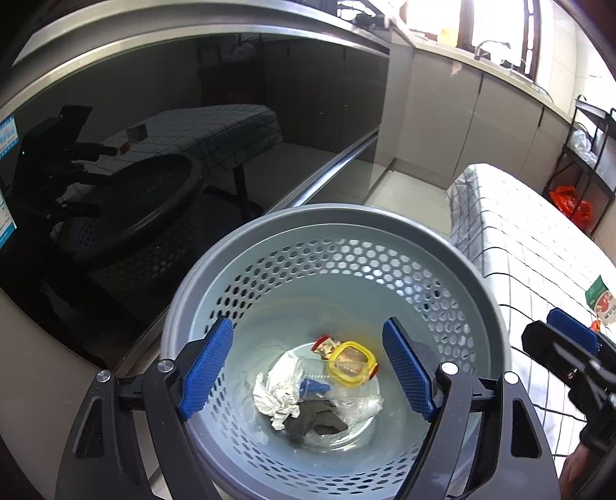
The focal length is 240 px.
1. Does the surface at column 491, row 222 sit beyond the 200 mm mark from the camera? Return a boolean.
true
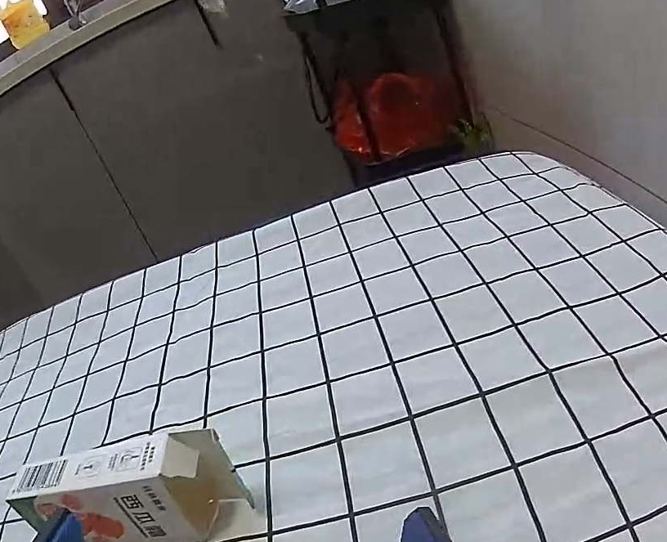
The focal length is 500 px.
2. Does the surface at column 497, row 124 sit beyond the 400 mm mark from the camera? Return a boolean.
true
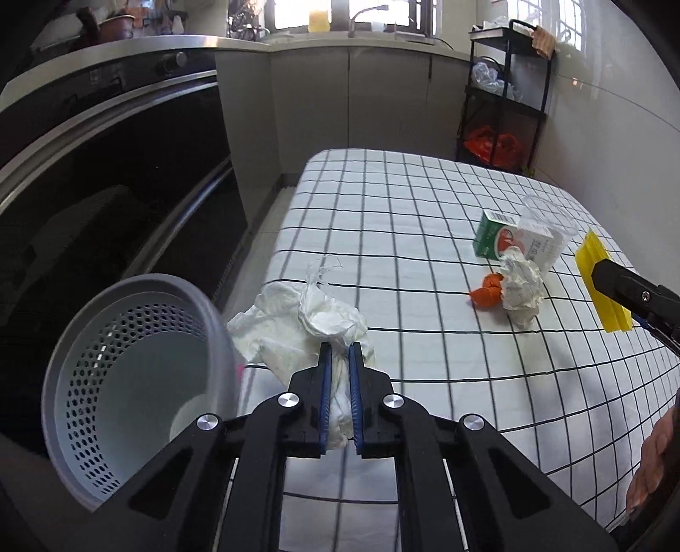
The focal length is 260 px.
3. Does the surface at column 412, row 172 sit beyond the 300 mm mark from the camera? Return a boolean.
true
